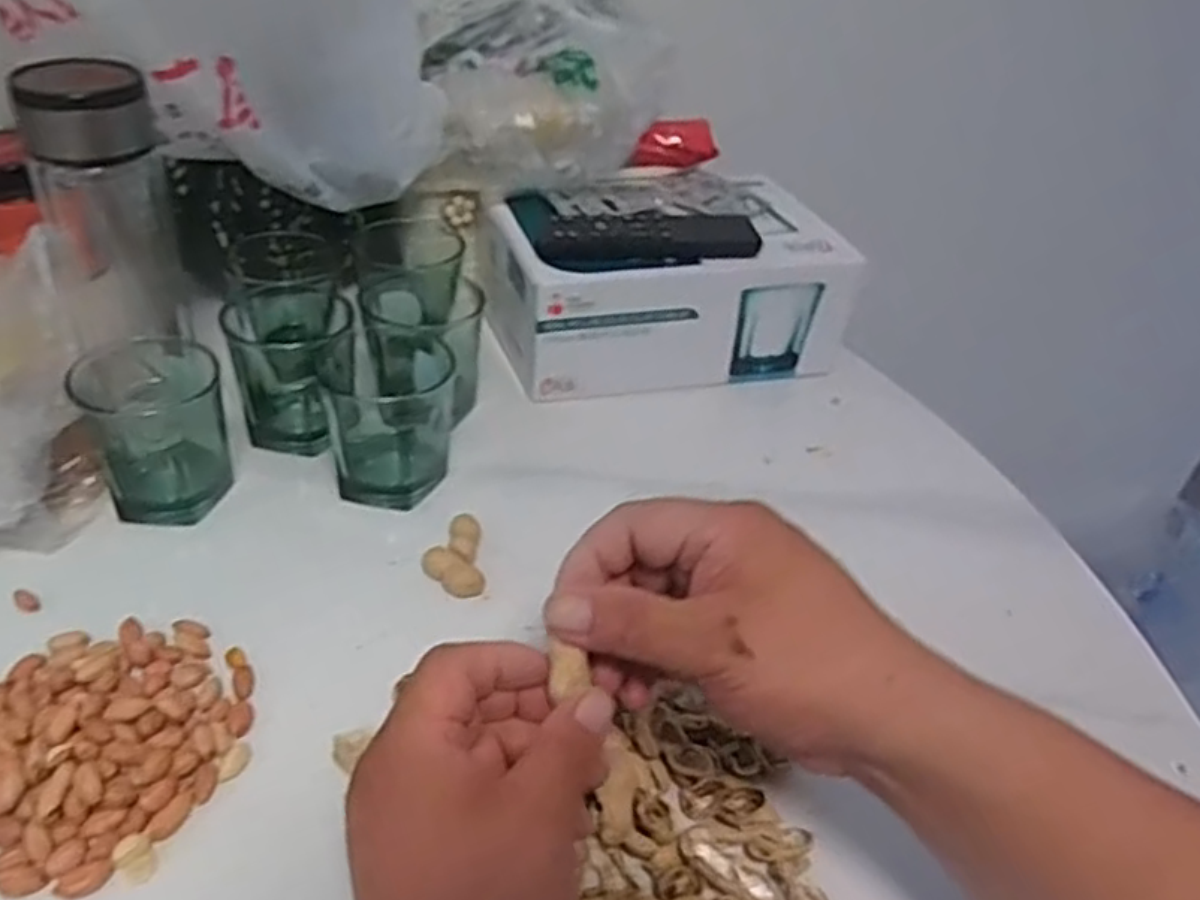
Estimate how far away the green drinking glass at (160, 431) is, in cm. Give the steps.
Endpoints: (149, 337), (149, 525)
True size ≈ 10.4 cm
Size in pixels = 525 − 337 = 188 px
Focal length ≈ 930 px
Depth = focal length × true size ÷ size in pixels = 930 × 10.4 ÷ 188 = 51.4 cm
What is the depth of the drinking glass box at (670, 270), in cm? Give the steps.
Endpoints: (487, 302), (866, 263)
True size ≈ 27.1 cm
Size in pixels = √((866 − 487)² + (302 − 263)²) = 381 px
Depth = focal length × true size ÷ size in pixels = 930 × 27.1 ÷ 381 = 66.1 cm
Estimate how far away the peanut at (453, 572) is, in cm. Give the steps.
Endpoints: (426, 551), (482, 595)
True size ≈ 3.7 cm
Size in pixels = √((482 − 426)² + (595 − 551)²) = 71 px
Depth = focal length × true size ÷ size in pixels = 930 × 3.7 ÷ 71 = 48.5 cm
